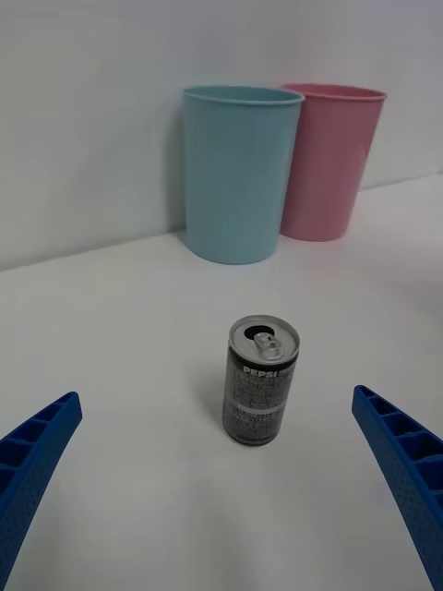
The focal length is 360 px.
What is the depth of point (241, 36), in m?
0.527
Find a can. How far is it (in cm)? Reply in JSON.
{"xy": [261, 380], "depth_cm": 25.7}
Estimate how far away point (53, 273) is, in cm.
51.3
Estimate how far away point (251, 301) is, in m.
0.477
